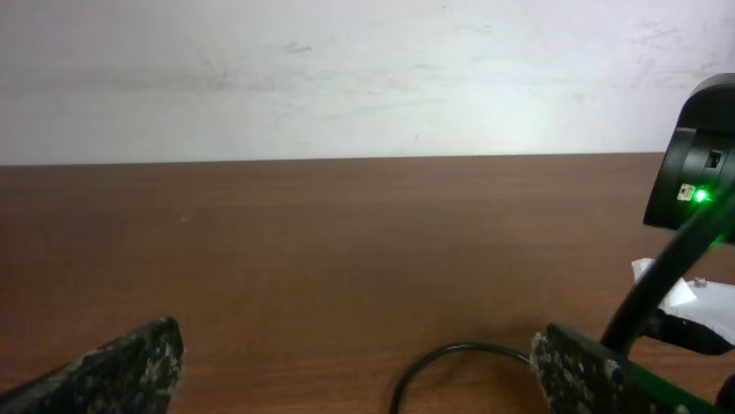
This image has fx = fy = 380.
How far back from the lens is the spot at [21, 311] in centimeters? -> 32.4
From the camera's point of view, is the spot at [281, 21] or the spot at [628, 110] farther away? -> spot at [628, 110]
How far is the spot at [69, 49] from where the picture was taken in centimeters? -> 51.8
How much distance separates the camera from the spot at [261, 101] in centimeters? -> 57.2
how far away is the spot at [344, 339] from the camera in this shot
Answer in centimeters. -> 30.4
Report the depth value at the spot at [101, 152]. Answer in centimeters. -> 59.2
